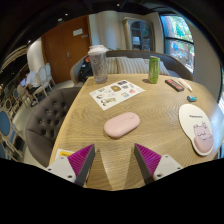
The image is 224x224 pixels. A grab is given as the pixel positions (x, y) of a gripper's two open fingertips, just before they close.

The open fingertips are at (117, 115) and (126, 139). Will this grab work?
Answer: Yes

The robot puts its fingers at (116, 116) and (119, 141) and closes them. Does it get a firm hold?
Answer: Yes

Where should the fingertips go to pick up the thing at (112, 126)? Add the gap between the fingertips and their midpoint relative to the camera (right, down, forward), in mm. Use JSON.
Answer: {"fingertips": [[117, 114], [133, 135]], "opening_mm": 89, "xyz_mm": [36, 35, 245]}

